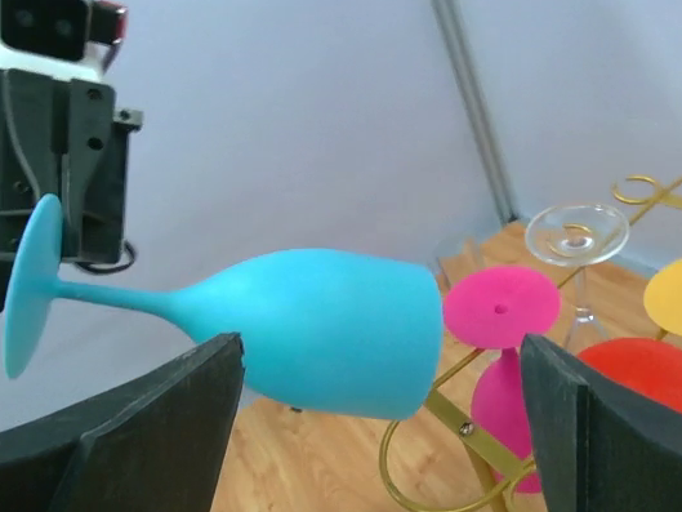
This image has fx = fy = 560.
Check whether the distance from the camera to the point at (616, 7) is below 10 in. -> No
farther from camera: the point at (555, 412) than the point at (58, 494)? -> Yes
Which sits further from the lens, the point at (560, 459) or the point at (584, 195)? -> The point at (584, 195)
From this vantage point, how far off is the point at (517, 169)? Measure in inches. -> Around 38.7 in
From this vantage point, how far off is the point at (272, 7)? Measure in inches. -> Around 31.2 in
Tell me the distance between the point at (555, 412) and the point at (584, 195). Measure in inches. -> Around 32.7 in
Could you work out the distance between the point at (58, 494) and the point at (616, 7)? Measure in inches. -> Around 28.6 in
